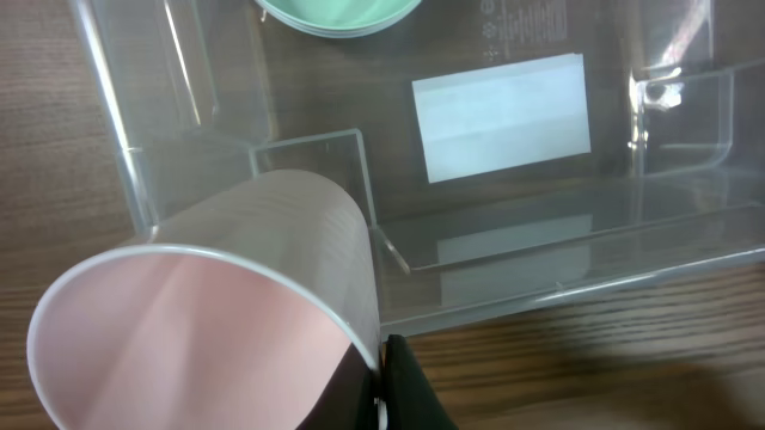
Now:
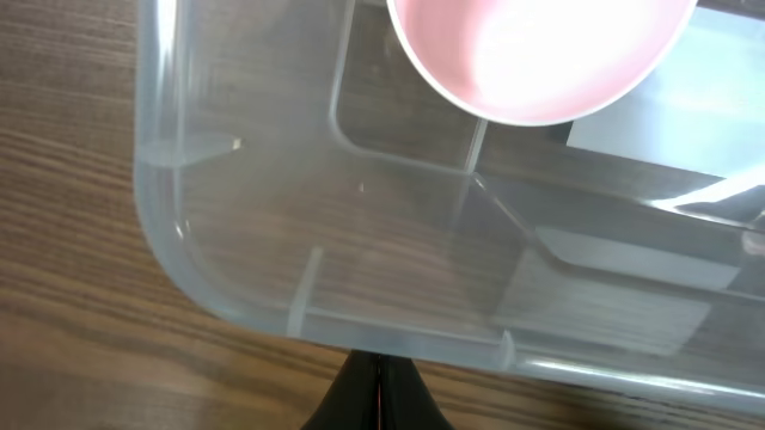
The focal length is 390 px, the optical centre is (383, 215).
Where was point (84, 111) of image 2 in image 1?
[74, 257]
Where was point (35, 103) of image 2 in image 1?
[38, 263]
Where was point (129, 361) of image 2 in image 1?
out of view
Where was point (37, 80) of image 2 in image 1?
[36, 246]
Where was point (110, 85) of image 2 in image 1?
[89, 233]
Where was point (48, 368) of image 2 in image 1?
out of view
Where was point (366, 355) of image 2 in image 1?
on the gripper
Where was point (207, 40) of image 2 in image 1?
[149, 181]
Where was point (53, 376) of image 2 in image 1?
out of view
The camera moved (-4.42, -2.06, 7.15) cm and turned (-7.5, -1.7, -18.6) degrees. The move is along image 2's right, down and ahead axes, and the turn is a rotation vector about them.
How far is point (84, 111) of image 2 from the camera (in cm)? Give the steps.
In image 1: (74, 257)
Lens distortion: small
Corrected for the turn = (74, 257) rotated by (7.5, 1.7, 18.6) degrees = (100, 109)
Shift in x = 100 - 84 = 16 px
Pixels from centre = 100 - 383 = -283 px
Depth = (focal length * move right - pixels from centre * move ahead) / shift = (390 * (-4.42) - (-283) * 7.15) / 16 = (-1723.8 - (-2023.45)) / 16 = 299.65 / 16 = 18.7 cm
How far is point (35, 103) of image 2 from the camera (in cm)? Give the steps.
In image 1: (38, 263)
Lens distortion: small
Corrected for the turn = (38, 263) rotated by (7.5, 1.7, 18.6) degrees = (65, 103)
Shift in x = 65 - 35 = 30 px
Pixels from centre = 65 - 383 = -318 px
Depth = (focal length * move right - pixels from centre * move ahead) / shift = (390 * (-4.42) - (-318) * 7.15) / 30 = (-1723.8 - (-2273.7)) / 30 = 549.9 / 30 = 18.3 cm
